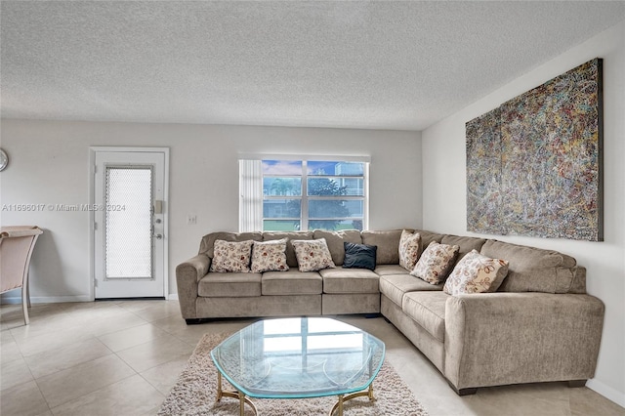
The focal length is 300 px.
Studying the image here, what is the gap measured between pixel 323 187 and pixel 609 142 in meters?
3.08

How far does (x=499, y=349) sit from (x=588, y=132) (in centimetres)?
158

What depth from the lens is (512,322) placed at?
6.57 ft

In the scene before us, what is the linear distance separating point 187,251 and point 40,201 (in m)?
1.99

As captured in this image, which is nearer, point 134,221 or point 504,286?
point 504,286

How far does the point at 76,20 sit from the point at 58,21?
14 centimetres

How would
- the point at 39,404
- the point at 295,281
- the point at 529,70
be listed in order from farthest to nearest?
the point at 295,281 → the point at 529,70 → the point at 39,404

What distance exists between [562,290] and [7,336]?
488 cm

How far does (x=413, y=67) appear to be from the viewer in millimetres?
2553

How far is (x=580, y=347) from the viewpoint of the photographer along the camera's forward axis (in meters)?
2.04

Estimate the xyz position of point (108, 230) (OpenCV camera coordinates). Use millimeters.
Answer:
(-2744, 309, 4102)

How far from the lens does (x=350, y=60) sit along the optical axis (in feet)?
7.93

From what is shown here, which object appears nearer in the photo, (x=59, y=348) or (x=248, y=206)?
(x=59, y=348)

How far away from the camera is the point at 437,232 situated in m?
4.15

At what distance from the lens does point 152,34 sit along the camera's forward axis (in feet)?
6.77

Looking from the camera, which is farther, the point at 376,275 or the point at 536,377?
the point at 376,275

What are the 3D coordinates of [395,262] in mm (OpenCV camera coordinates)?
(1106, 718, 4031)

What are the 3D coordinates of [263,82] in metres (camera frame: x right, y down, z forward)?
(-0.46, -1.17, 2.84)

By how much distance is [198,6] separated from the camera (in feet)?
5.82

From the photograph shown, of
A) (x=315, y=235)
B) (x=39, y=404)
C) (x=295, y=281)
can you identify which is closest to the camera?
(x=39, y=404)

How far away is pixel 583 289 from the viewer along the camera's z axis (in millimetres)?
2160

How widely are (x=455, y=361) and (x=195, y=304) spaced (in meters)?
2.51

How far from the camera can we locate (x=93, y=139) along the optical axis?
13.4 ft
